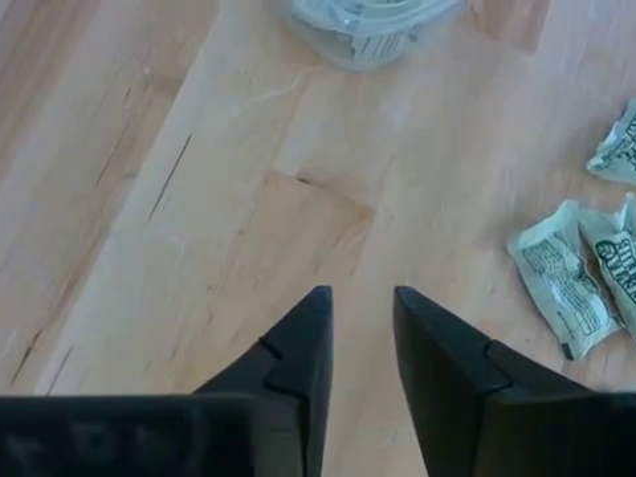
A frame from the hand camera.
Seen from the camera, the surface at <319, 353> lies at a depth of 7.4 cm.
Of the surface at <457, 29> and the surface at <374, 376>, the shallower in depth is the surface at <374, 376>.
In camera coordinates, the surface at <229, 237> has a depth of 16.3 cm.
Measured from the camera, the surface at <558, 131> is 18.0 cm away.
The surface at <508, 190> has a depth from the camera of 17.4 cm.
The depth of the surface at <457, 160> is 17.4 cm.
